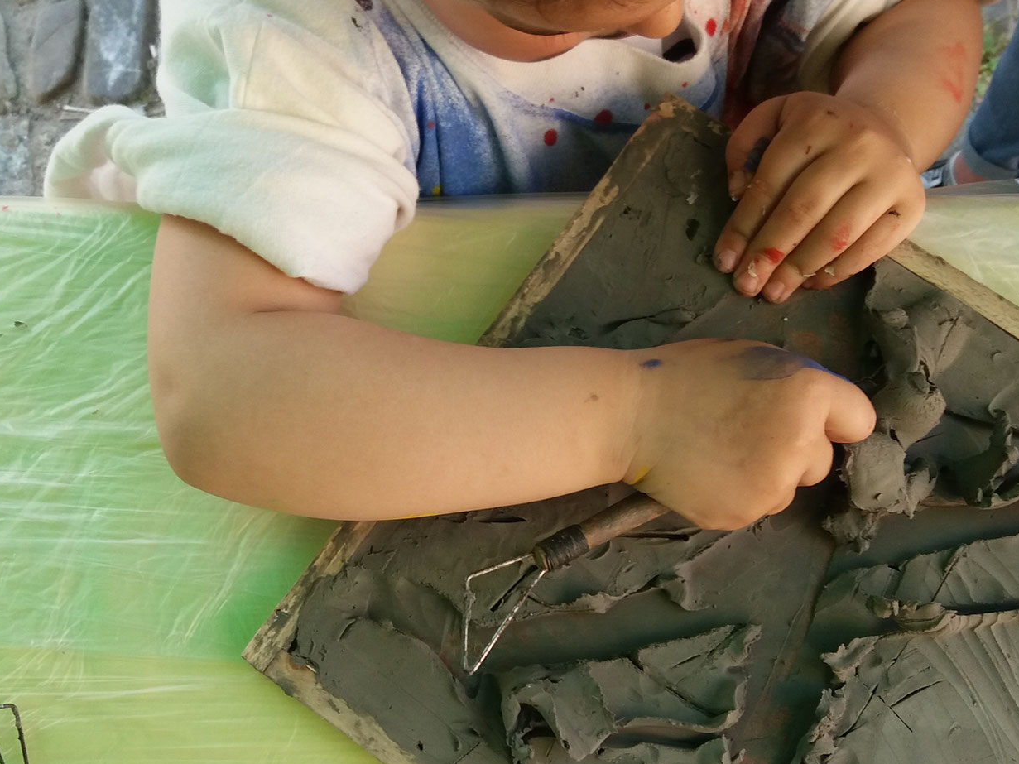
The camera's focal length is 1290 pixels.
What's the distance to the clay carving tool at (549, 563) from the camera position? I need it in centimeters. I'd estimate 39.6 cm.
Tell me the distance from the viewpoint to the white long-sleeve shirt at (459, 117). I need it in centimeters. 43.9 cm from the camera.
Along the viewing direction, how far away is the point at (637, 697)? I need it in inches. It's roughly 15.7 in from the lens.
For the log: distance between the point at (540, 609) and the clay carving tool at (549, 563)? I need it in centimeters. 2.0 cm
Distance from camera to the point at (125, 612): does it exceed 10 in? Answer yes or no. yes
